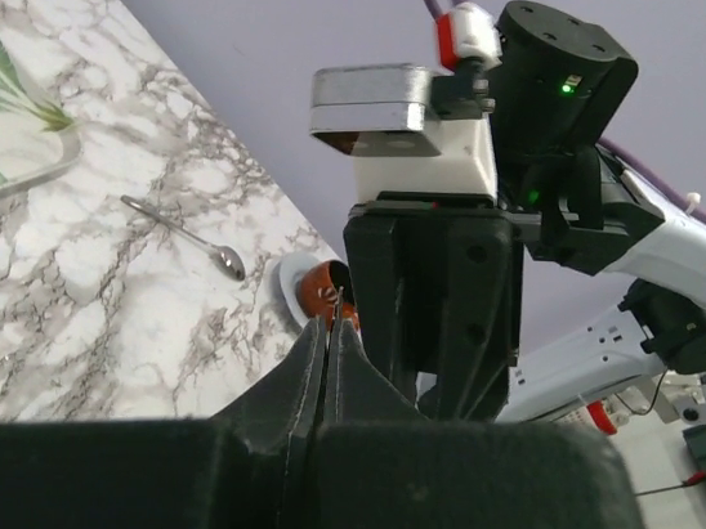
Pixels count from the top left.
Range to the surface at (x=117, y=291)? Answer: approximately 45.0cm
The surface at (x=464, y=102) vs the surface at (x=299, y=357): is the first one farther from the camera? Answer: yes
Find the difference in distance from the camera, the surface at (x=476, y=115) versus the surface at (x=345, y=334). Answer: approximately 5.0cm
Is the surface at (x=633, y=18) less than 200cm out from the lens? Answer: yes
the depth at the surface at (x=642, y=204)? Answer: approximately 29.8cm
For the log: distance between the surface at (x=299, y=357) and the surface at (x=633, y=18)? Answer: approximately 70.2cm
